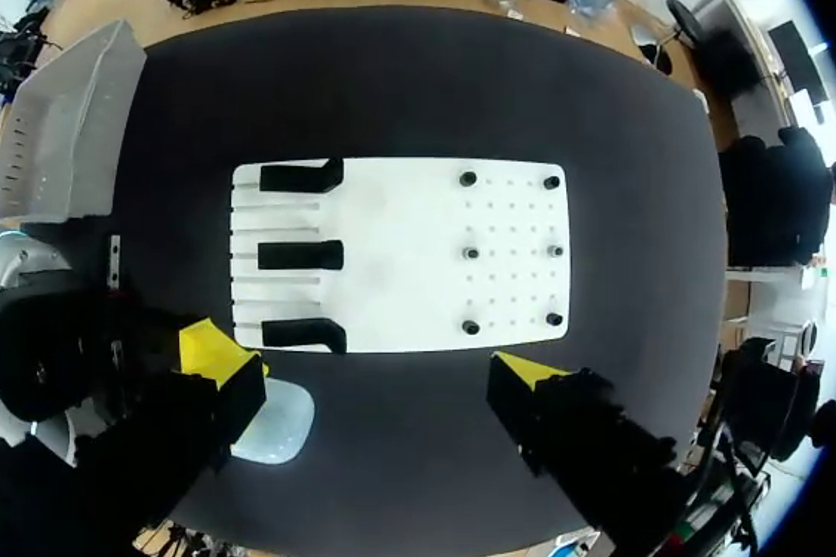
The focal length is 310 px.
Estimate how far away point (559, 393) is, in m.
0.076
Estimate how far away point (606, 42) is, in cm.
102.5
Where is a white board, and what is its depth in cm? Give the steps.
Position in the image: (406, 292)
Edges: (400, 159), (400, 351)
Size in pixels = 351 - 159 = 192 px
Real size ≈ 15.7 cm
Distance from the camera = focal length × real size / size in pixels = 310 × 15.7 / 192 = 25.3 cm
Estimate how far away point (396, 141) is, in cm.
25.4
